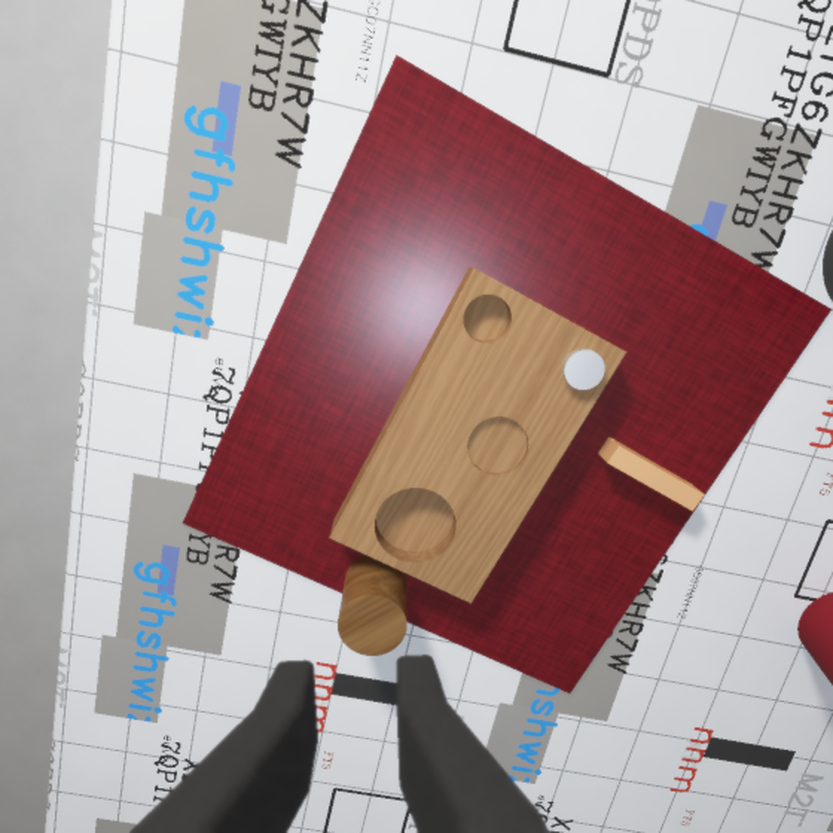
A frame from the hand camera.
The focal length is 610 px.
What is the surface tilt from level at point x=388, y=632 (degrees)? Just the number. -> 0
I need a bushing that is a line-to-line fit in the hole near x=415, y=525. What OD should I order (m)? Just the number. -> 0.05
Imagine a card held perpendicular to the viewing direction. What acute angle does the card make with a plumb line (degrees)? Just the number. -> 75
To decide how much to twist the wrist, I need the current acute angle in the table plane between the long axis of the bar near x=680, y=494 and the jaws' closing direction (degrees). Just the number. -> 31
